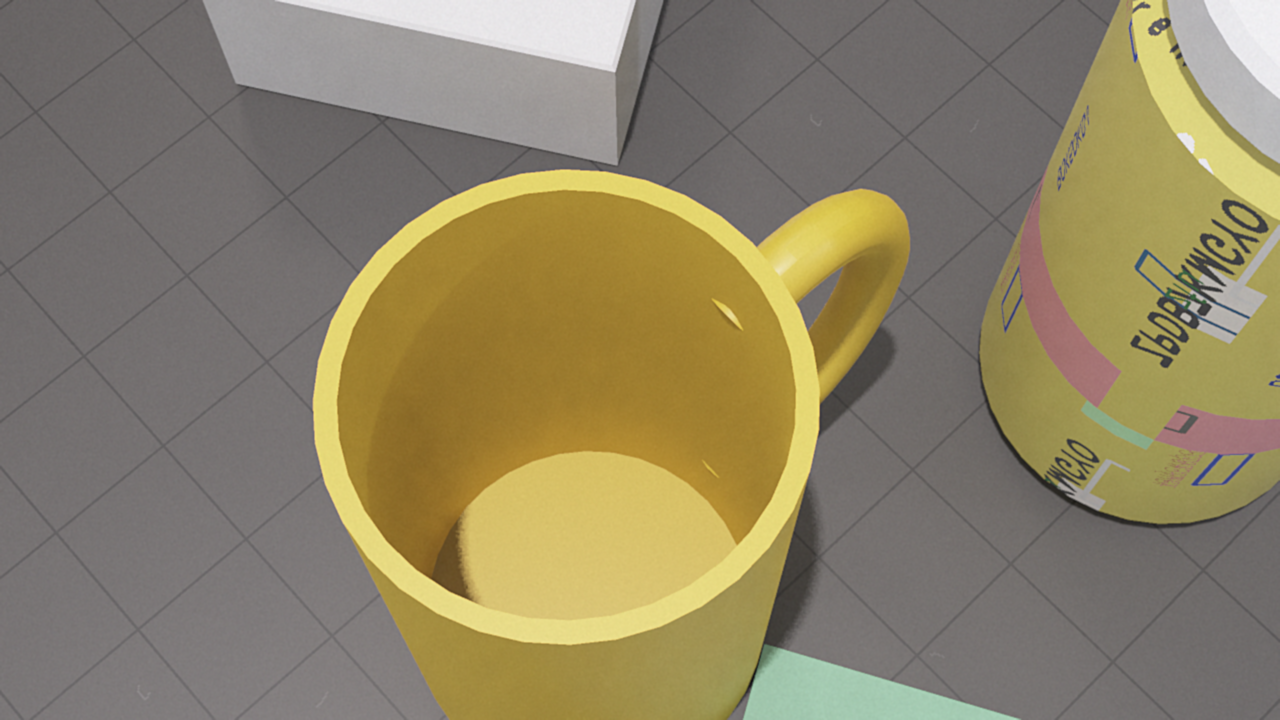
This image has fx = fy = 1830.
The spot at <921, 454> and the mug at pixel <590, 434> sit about 6.5 cm from each other.
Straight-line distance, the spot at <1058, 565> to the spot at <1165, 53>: 13.2 cm.
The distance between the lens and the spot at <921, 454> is 35.3 cm.
